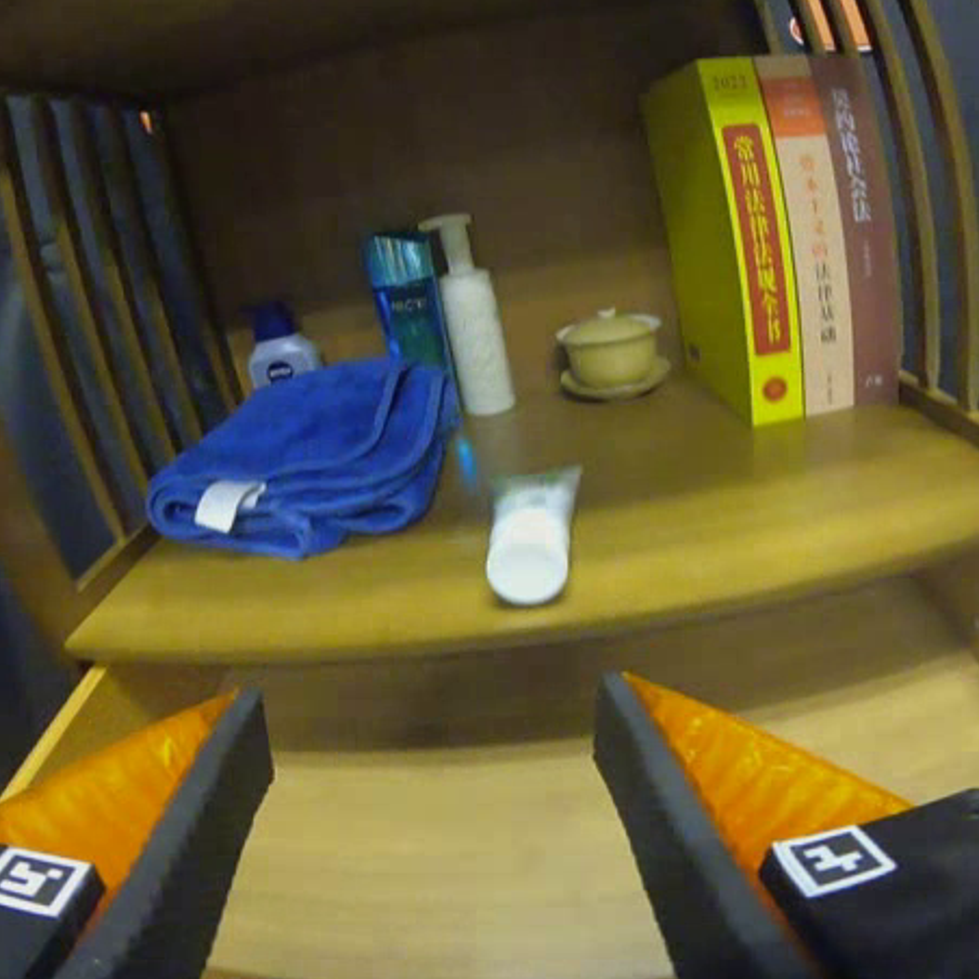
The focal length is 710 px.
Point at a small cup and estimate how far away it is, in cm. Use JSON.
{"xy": [605, 341], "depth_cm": 50.3}
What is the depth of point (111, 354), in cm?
43.8
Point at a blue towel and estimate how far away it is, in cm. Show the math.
Pixel: (334, 434)
Edge pixels: (150, 510), (453, 421)
Apparent size = sqrt((453 - 150)^2 + (510 - 421)^2) = 316 px
True size: about 20.1 cm
Depth = focal length * true size / apparent size = 710 * 20.1 / 316 = 45.2 cm
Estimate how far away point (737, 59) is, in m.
0.36
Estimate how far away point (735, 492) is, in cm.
35.5
